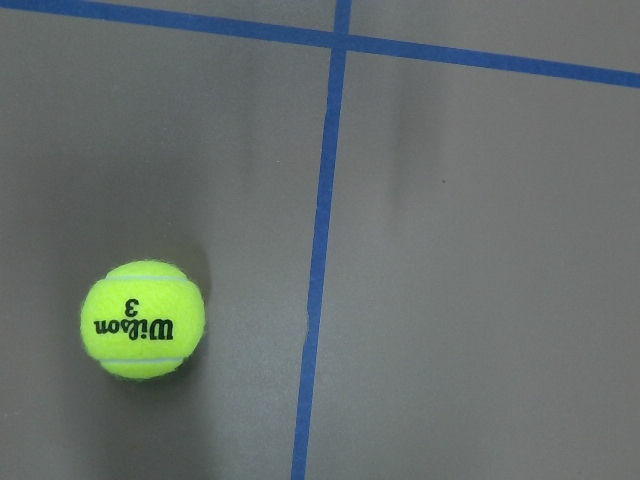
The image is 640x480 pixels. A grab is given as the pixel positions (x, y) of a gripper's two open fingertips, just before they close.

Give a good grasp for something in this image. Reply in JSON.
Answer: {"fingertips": [[87, 265], [204, 363]]}

